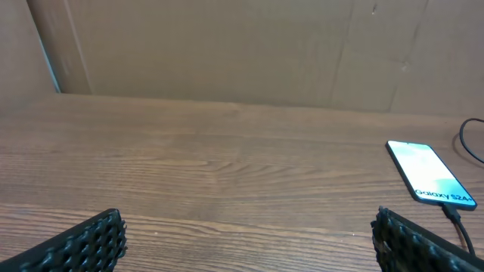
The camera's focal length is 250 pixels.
- my fingertips and the phone near (x=434, y=186): how far apart in inches? Digits only.
= 15.2
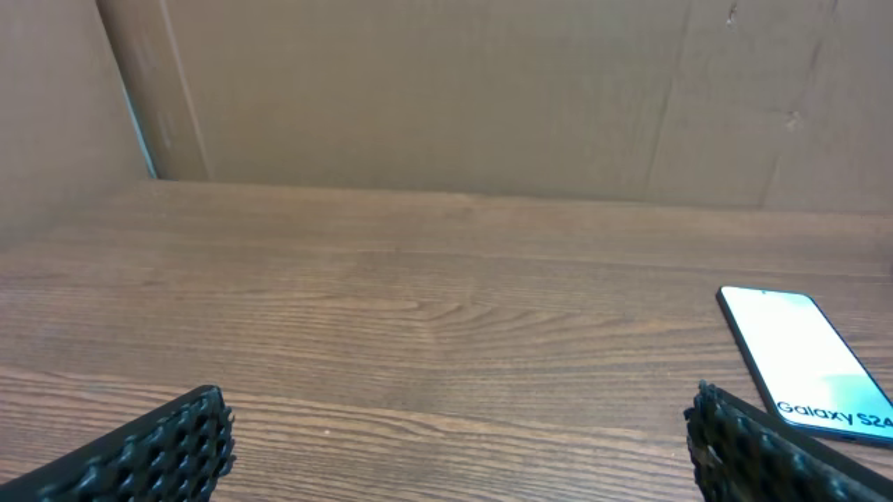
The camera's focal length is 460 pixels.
- my fingertips and the phone near (x=823, y=395): how far apart in inches? Digits only.
= 13.2
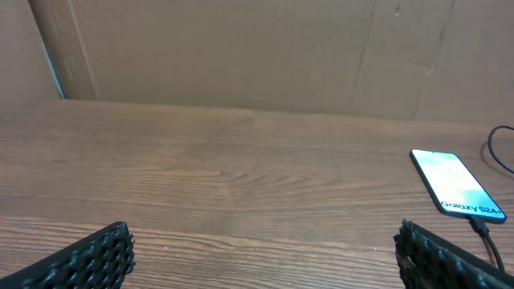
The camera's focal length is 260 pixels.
- my fingertips and the phone near (x=461, y=197): how far apart in inches? Digits only.
= 15.2
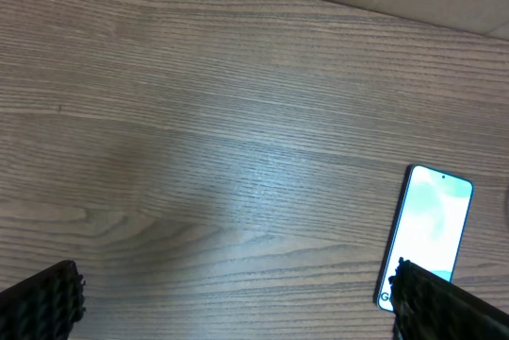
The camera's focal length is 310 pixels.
- my fingertips and the phone near (x=436, y=194): how far apart in inches? Digits only.
= 12.7
